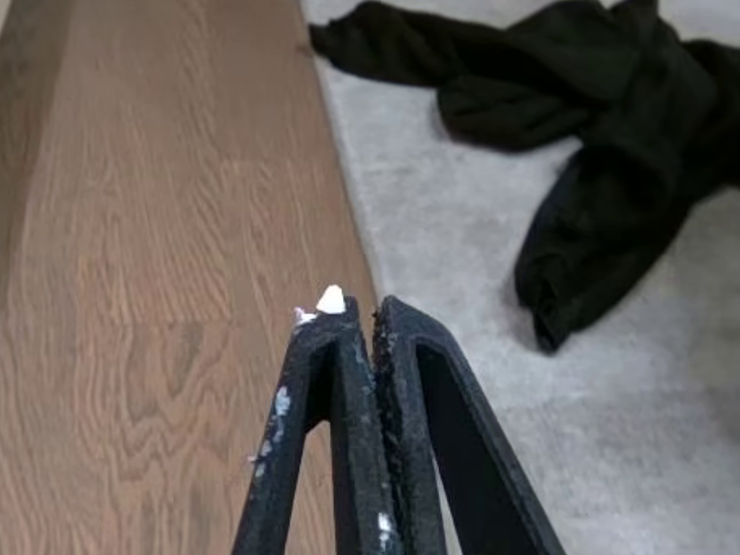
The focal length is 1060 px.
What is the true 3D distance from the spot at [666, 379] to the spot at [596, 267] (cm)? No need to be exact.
~14 cm
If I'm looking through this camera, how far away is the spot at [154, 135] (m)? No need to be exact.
~1.33 m
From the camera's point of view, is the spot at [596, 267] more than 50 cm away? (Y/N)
Y
